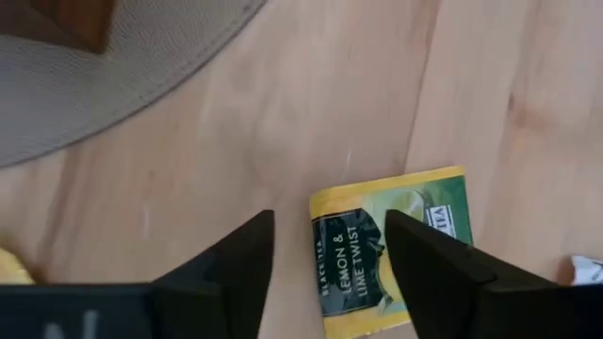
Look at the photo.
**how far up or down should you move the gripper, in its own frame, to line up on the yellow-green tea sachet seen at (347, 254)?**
Down 2.3 cm

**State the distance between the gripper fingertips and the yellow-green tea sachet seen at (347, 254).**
About 1 inch

